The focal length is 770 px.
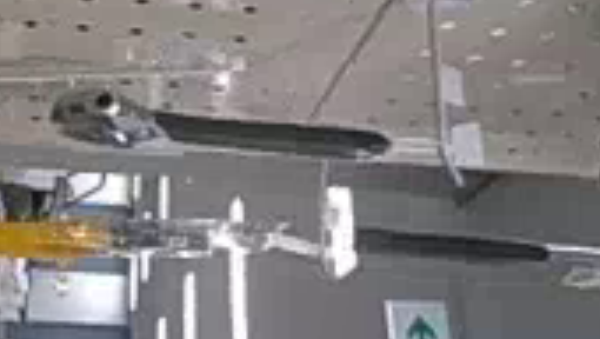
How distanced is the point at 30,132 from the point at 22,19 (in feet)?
0.484

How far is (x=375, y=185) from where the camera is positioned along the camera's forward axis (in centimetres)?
377.7

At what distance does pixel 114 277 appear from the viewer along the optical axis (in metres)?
5.518

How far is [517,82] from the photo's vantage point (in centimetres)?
49.9

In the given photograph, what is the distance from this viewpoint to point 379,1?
405mm

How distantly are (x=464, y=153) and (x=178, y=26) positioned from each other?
159mm

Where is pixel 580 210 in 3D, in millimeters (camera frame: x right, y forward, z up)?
(903, 2789, -124)

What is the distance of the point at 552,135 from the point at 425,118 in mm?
99

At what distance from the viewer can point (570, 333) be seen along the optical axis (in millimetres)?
2288

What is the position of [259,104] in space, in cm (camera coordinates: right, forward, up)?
(-2.8, 50.4, 4.3)

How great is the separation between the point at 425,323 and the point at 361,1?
2607mm

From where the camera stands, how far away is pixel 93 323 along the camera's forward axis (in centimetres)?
549.4

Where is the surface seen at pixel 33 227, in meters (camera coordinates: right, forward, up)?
(-0.160, 0.446, -0.036)

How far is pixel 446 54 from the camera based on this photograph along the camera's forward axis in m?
0.462

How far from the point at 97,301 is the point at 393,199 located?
9.087ft

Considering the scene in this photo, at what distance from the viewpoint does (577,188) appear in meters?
2.804

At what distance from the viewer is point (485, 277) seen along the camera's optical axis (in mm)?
2675
